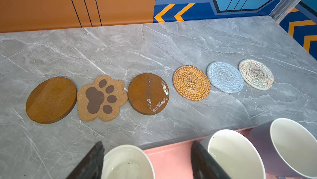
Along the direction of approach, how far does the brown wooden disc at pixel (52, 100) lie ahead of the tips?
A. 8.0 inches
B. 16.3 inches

A

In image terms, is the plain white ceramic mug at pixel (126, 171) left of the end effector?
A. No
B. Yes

B

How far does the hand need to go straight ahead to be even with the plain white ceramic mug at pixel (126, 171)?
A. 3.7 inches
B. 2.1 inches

A

